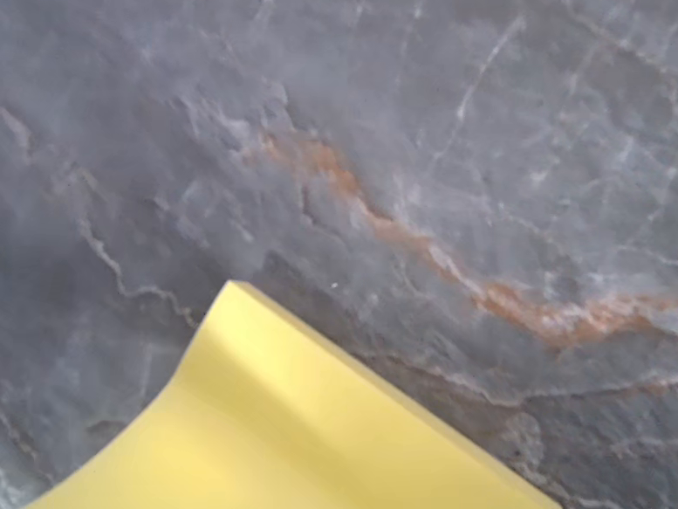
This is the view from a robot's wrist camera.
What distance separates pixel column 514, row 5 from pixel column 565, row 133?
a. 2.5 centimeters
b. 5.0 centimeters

a

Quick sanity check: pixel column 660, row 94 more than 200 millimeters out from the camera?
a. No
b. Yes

a

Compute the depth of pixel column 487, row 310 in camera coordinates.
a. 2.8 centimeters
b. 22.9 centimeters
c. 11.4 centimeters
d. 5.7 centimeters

c

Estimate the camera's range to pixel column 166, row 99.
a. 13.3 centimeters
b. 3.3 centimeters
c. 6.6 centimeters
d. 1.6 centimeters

a

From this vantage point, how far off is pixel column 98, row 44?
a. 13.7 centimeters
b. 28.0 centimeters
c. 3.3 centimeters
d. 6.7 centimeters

a

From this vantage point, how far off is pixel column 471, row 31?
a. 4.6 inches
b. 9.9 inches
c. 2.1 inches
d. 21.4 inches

a

